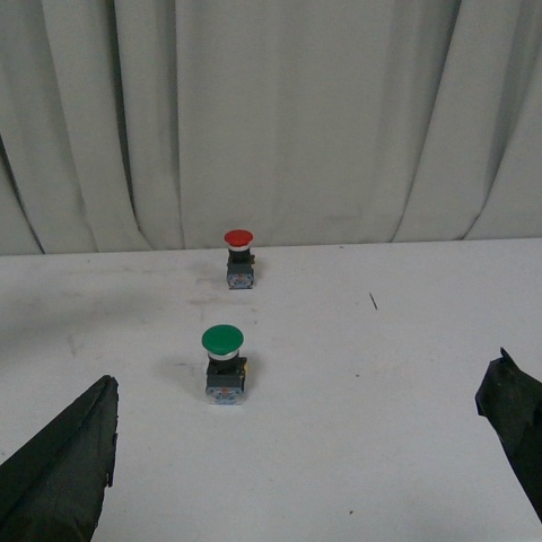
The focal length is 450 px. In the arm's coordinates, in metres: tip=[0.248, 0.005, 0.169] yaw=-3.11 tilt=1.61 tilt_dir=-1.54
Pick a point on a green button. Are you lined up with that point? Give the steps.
Green button: at (221, 361)
Where the gripper would land if it went straight down: below the image
Gap right in the image ≈ -0.038 m
Gap up in the image ≈ 0.253 m
Image right, in the arm's axes = (cos(yaw), sin(yaw)) = (cos(-3.11), sin(-3.11)) = (-1.000, -0.032)
Image up, in the arm's axes = (-sin(yaw), cos(yaw)) = (0.032, -1.000)
Move = gap right · image right + gap up · image up = -0.038 · (-1.000, -0.032) + 0.253 · (0.032, -1.000) = (0.046, -0.252) m
Goal = tip + move = (0.248, 0.005) + (0.046, -0.252) = (0.294, -0.247) m
Length of the move = √(0.046² + (-0.252)²) = 0.256 m
Lined up (within 0.02 m)? 0.256 ≥ 0.02, so no
